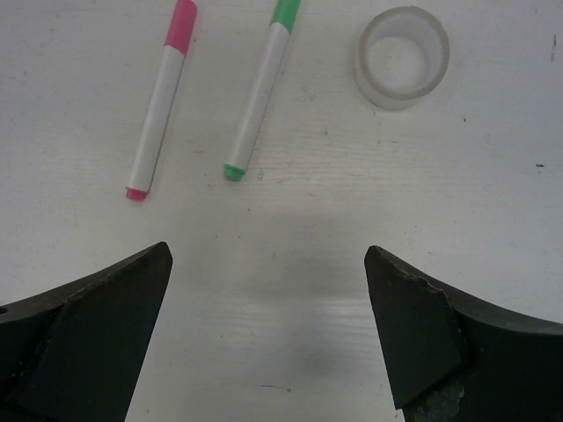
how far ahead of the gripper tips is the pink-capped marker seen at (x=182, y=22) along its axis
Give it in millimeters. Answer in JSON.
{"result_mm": 132}
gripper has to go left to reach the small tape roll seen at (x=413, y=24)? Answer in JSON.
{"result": false}
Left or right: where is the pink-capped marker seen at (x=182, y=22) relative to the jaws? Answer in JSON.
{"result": "left"}
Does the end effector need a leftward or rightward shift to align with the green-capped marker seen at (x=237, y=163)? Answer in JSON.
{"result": "left"}
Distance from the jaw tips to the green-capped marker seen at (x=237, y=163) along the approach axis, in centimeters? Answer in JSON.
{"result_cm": 6.9}
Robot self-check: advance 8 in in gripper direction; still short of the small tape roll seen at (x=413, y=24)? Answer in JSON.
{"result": false}
